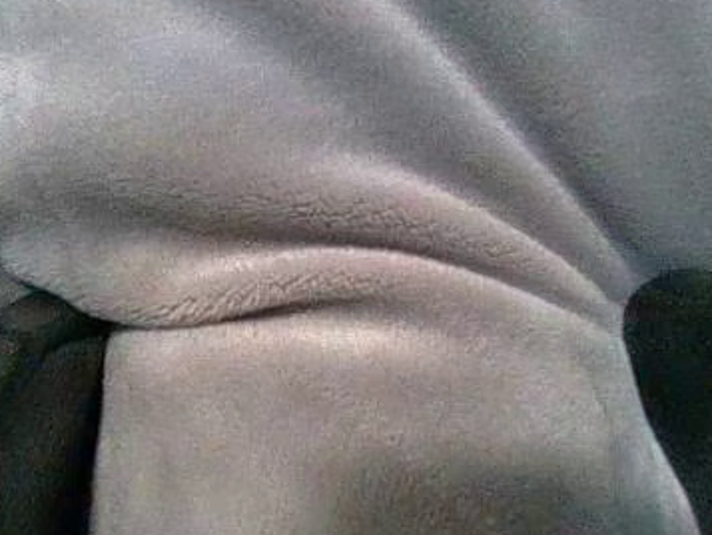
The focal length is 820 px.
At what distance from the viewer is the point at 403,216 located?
83mm

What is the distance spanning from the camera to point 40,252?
3.34 inches

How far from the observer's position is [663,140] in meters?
0.09

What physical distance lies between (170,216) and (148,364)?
0.01 meters

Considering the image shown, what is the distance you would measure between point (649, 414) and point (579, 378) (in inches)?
0.54

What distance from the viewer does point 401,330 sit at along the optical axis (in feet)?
0.26

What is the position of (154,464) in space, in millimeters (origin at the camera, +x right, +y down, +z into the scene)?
(-20, 20, 81)

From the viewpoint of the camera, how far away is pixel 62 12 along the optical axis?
79 millimetres

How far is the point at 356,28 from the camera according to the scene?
81mm

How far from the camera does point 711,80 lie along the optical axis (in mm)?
93

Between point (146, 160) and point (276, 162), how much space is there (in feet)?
0.04

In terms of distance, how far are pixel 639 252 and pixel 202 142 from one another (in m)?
0.05

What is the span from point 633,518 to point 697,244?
3.4cm

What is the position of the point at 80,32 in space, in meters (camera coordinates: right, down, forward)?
(-0.027, -0.023, 0.079)

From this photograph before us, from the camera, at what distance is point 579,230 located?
0.09m

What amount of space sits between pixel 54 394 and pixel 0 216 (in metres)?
0.02

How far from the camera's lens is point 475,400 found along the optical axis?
8.0 centimetres

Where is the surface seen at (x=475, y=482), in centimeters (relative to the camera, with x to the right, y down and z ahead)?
(1.1, 2.0, 7.8)
